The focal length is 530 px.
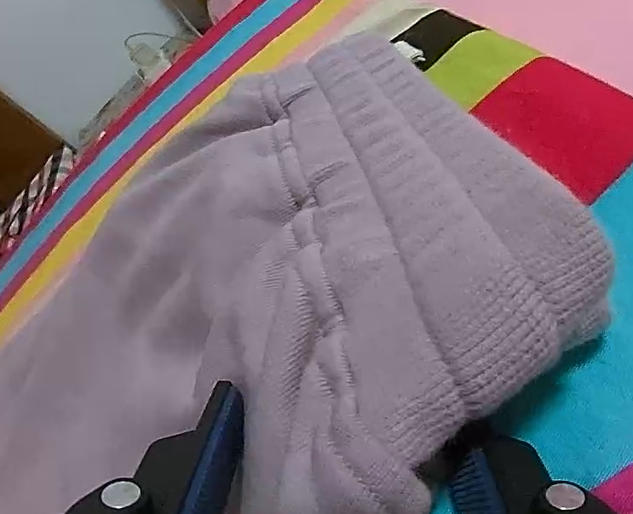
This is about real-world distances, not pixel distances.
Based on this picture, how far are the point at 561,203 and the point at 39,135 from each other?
64.63 inches

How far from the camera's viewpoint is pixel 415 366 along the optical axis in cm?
10.4

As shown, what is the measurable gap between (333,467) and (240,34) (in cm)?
37.2

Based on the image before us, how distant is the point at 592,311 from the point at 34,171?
169.2 cm

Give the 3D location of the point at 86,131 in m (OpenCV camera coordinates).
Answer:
(-0.685, -0.375, 1.436)

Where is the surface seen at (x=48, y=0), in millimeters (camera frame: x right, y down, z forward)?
(-770, -735, 1238)

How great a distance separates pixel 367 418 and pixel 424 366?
1.5 centimetres

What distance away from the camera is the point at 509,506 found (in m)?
0.075

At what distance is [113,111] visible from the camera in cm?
133.8

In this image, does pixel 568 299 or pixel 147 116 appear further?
pixel 147 116

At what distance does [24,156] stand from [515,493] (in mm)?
1700

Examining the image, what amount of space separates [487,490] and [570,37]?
291 mm

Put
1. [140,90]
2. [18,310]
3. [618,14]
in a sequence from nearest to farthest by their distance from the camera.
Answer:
[618,14] → [18,310] → [140,90]

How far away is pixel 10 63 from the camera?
1.296 m

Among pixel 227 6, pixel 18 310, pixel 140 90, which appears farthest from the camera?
pixel 140 90

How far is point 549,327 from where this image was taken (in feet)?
0.335

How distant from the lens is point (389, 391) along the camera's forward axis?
0.103 metres

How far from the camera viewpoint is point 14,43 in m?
1.268

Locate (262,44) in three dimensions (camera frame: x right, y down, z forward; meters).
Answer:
(-0.039, -0.150, 0.352)

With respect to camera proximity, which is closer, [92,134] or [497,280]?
[497,280]

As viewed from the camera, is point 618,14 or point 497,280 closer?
point 497,280

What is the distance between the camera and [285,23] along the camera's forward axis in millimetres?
352

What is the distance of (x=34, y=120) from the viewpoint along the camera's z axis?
1.403 metres
